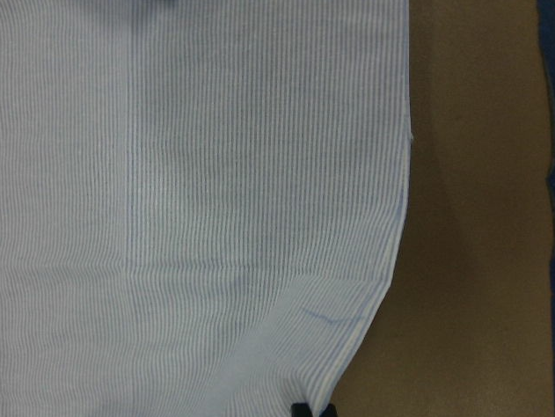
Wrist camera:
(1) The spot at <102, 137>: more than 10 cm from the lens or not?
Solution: yes
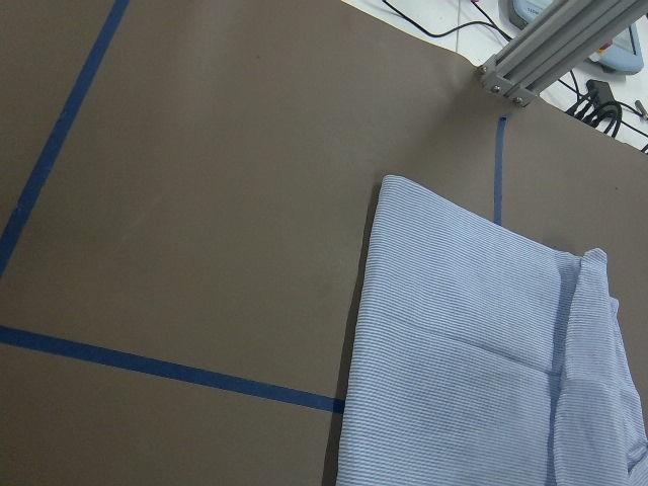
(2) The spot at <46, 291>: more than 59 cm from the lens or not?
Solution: no
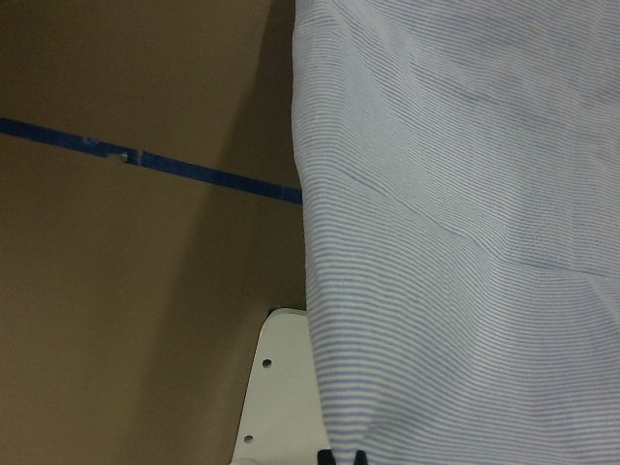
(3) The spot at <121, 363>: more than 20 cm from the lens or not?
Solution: yes
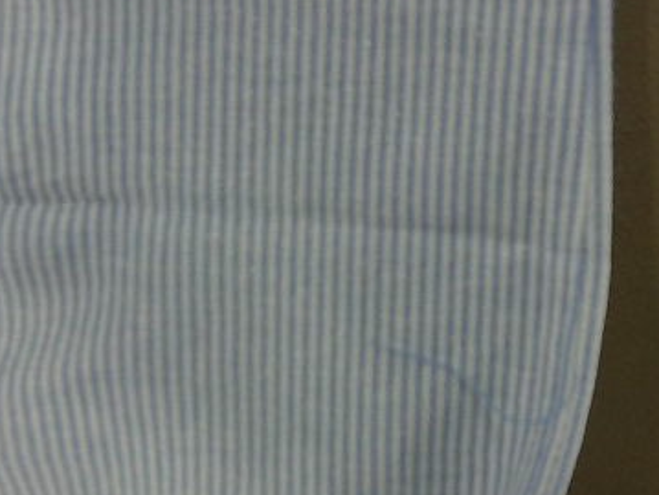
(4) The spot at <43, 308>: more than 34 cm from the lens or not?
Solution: no
